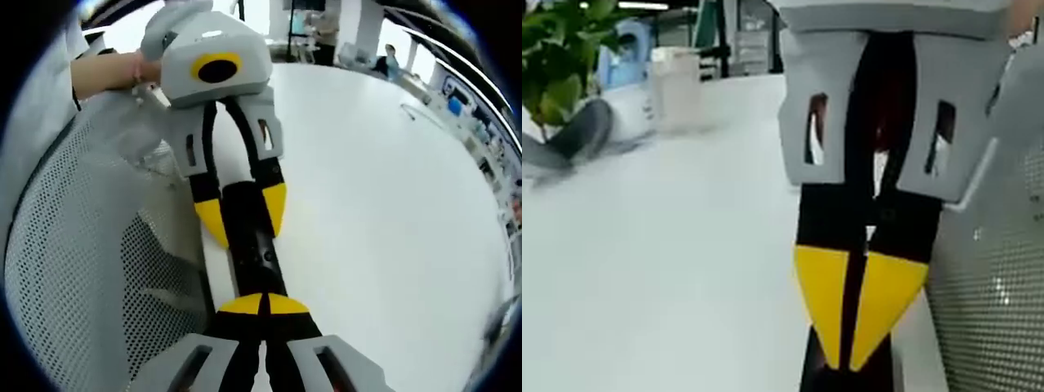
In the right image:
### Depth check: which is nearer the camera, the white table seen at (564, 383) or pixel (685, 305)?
white table seen at (564, 383)

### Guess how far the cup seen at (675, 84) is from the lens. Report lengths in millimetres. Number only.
574

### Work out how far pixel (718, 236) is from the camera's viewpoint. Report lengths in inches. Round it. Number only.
11

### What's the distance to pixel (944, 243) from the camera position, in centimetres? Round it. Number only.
24

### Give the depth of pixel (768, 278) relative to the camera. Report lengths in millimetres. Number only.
233

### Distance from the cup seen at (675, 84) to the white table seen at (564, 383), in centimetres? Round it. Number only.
49

